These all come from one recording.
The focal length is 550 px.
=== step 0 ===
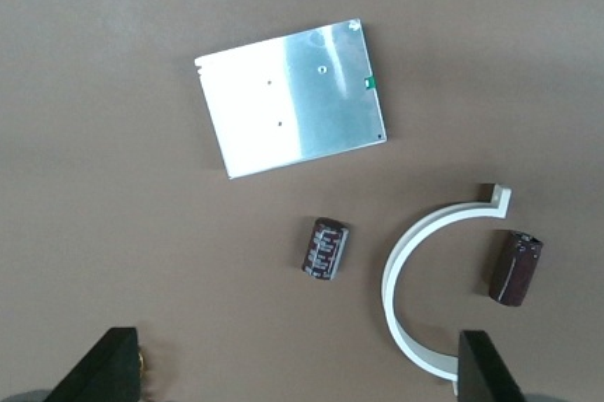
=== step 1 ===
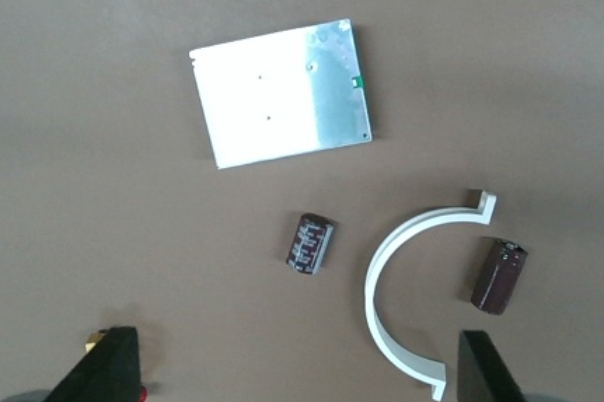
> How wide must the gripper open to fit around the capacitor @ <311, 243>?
around 3.2 centimeters
